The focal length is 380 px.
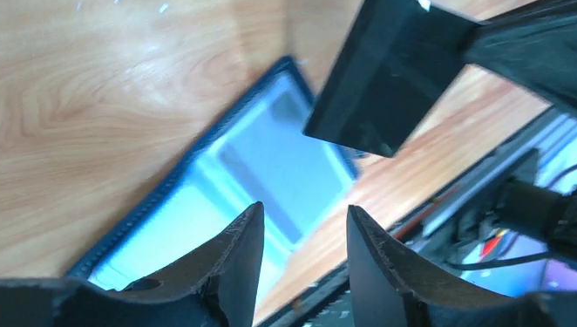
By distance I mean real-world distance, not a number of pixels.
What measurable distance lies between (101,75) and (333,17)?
0.131m

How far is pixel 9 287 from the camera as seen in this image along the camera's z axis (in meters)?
0.035

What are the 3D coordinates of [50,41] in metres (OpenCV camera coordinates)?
(-0.089, -0.046, 0.145)

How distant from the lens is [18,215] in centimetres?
15.5

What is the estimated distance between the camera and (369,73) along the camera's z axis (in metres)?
0.158

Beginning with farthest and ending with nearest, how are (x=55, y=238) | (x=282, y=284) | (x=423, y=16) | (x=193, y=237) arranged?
(x=282, y=284), (x=193, y=237), (x=55, y=238), (x=423, y=16)

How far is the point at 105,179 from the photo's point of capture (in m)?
0.171

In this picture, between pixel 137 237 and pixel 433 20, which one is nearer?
pixel 433 20

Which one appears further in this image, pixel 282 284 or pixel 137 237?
pixel 282 284

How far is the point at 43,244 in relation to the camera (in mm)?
163

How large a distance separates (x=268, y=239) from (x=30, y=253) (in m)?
0.116

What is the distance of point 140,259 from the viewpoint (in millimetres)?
180

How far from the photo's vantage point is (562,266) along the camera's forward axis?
690mm

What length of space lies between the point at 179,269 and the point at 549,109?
0.587 metres

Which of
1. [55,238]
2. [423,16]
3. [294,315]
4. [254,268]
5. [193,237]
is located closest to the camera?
[254,268]

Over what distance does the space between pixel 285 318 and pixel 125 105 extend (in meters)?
0.195

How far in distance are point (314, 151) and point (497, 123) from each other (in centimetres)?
27.1

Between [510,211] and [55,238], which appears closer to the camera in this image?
[55,238]

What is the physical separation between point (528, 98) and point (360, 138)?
359 mm

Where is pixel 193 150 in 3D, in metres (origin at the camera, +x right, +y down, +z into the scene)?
(-0.047, -0.006, 0.191)

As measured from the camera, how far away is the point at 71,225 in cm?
16.8

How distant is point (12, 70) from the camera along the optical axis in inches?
5.55

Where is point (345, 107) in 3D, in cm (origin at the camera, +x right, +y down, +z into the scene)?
(2.6, -2.5, 17.1)
